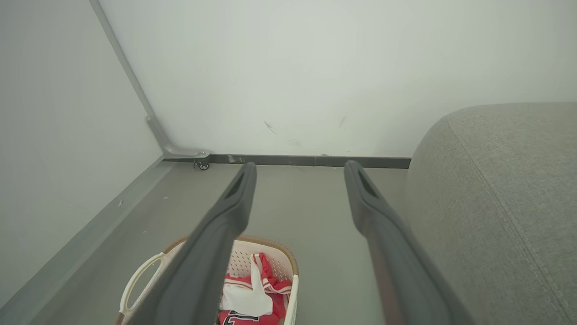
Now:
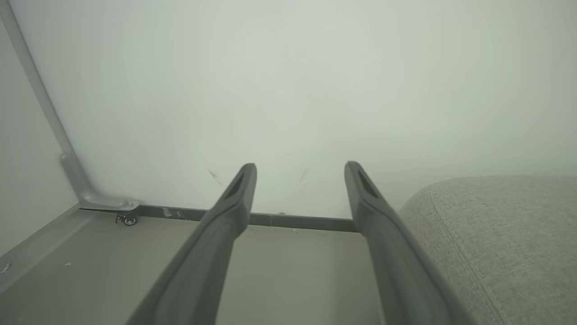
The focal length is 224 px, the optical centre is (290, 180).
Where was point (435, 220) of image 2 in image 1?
[448, 132]
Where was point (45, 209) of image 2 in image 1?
[142, 159]
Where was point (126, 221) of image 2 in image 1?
[201, 166]
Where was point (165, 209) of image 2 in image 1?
[230, 156]
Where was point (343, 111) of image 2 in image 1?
[380, 58]
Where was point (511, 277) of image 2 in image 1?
[490, 154]
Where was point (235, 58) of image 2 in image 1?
[287, 19]
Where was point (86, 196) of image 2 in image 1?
[168, 148]
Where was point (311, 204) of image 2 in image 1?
[350, 145]
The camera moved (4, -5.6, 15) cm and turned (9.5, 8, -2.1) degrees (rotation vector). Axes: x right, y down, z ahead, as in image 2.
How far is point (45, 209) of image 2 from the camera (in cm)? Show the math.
In image 1: (142, 159)
Lens distortion: too large to triangulate
Depth ≈ 63.3 cm
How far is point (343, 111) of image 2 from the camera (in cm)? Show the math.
In image 1: (380, 58)
Lens distortion: small
Corrected for the turn = (380, 58) rotated by (-9.5, -8, 2.1) degrees = (344, 109)
Disparity in y = 109 - 111 = -2 px, too small to triangulate
Depth ≈ 52.1 cm
